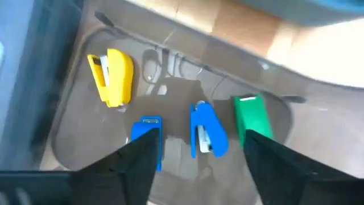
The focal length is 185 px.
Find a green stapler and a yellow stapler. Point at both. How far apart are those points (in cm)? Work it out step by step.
Green stapler: at (254, 116), depth ~ 12.2 cm
Yellow stapler: at (113, 77), depth ~ 11.8 cm
Gap in the image plane ~ 9.5 cm
Depth gap = 12.2 - 11.8 = 0.4 cm
Distance = sqrt(gap in the image plane**2 + depth gap**2) = sqrt(9.5**2 + 0.4**2) = 9.5 cm
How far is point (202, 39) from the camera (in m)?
0.134
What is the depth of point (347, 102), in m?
0.140
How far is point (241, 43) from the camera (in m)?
0.135
